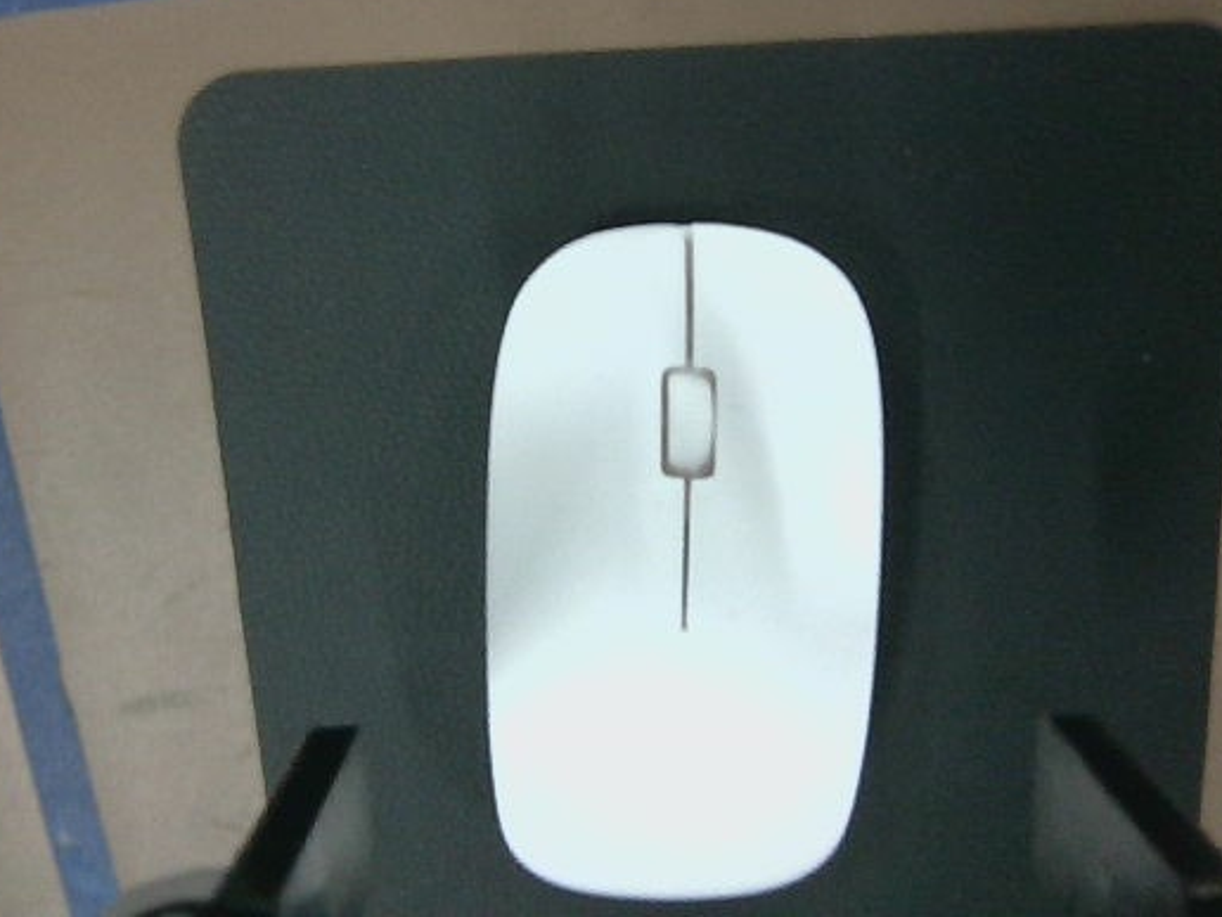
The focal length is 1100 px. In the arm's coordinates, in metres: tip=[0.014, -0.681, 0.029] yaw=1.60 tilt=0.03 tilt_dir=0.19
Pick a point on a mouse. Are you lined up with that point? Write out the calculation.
Mouse: at (685, 430)
Where the gripper would land: (688, 705)
Error right in the image ≈ -0.001 m
Error up in the image ≈ 0.045 m
Image right, in the arm's axes = (cos(yaw), sin(yaw)) = (cos(1.60), sin(1.60)) = (-0.029, 1.000)
Image up, in the arm's axes = (-sin(yaw), cos(yaw)) = (-1.000, -0.029)
Move = error right × image right + error up × image up = -0.001 × (-0.029, 1.000) + 0.045 × (-1.000, -0.029) = (-0.045, -0.002) m
New position = tip + move = (0.014, -0.681) + (-0.045, -0.002) = (-0.031, -0.683) m
Distance to move = √((-0.045)² + (-0.002)²) = 0.045 m
Lined up (within 0.02 m)? 0.045 ≥ 0.02, so no
